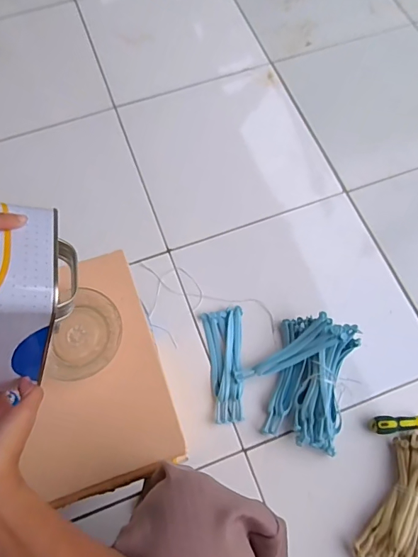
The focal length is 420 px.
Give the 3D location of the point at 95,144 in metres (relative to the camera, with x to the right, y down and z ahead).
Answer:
(-0.258, -0.305, 0.952)

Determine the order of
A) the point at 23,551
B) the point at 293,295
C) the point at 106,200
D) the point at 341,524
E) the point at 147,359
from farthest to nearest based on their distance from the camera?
the point at 106,200 > the point at 293,295 > the point at 341,524 > the point at 147,359 > the point at 23,551

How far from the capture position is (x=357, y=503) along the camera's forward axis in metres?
0.652

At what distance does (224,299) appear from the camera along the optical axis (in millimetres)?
801

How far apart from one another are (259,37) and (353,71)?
247 millimetres

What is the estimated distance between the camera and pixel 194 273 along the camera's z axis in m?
0.822

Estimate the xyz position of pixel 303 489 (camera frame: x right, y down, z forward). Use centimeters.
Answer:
(15.1, 33.6, 66.5)

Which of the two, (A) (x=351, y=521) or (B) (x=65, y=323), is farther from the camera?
(A) (x=351, y=521)

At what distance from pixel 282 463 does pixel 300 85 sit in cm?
82.8

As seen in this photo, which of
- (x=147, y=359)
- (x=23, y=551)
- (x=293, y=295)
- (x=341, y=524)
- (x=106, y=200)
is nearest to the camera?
(x=23, y=551)

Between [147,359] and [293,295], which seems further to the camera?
[293,295]

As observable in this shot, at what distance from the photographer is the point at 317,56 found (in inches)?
38.90

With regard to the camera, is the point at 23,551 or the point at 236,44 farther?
the point at 236,44

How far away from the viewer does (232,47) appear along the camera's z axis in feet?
3.464

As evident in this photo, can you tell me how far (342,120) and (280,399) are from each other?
2.162 feet

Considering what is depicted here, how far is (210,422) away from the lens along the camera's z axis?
70.6 cm

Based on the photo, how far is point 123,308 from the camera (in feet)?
1.728

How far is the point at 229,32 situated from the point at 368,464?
40.07 inches

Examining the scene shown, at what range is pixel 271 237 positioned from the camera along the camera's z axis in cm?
85.4

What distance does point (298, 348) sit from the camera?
728mm

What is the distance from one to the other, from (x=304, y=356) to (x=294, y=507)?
23.9 cm

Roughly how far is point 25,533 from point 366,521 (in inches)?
21.67

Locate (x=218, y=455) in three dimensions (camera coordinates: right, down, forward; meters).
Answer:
(0.016, 0.293, 0.690)
